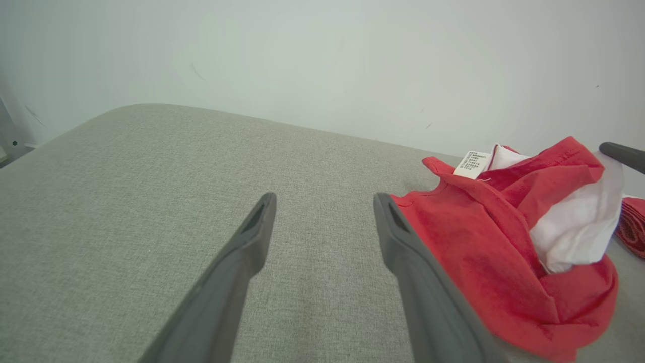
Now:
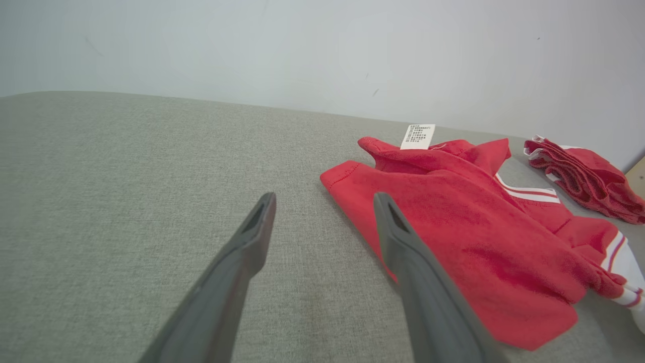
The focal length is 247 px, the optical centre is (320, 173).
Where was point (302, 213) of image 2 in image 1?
[374, 225]
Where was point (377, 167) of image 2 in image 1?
[438, 194]
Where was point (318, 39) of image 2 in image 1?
[381, 76]
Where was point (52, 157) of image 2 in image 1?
[182, 158]
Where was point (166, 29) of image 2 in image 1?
[255, 62]
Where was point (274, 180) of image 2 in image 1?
[349, 195]
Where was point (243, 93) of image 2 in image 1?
[308, 118]
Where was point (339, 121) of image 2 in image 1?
[398, 150]
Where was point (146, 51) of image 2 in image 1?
[236, 78]
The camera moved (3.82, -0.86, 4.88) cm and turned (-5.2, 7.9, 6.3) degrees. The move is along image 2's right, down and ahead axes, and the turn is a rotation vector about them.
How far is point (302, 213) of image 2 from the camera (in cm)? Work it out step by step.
In image 1: (374, 225)
Lens distortion: small
Without the rotation = (374, 225) rotated by (5.2, -7.9, -6.3) degrees = (343, 197)
Disparity in x = 343 - 302 = 41 px
Pixels from centre = 343 - 320 = 23 px
Depth = (focal length * move right - pixels from centre * move ahead) / disparity = (247 * 3.82 - 23 * 4.88) / 41 = (943.54 - 112.24) / 41 = 831.3 / 41 = 20.3 cm
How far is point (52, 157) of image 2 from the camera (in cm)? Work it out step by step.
In image 1: (182, 158)
Lens distortion: too large to triangulate
Depth by eye ≈ 20.4 cm
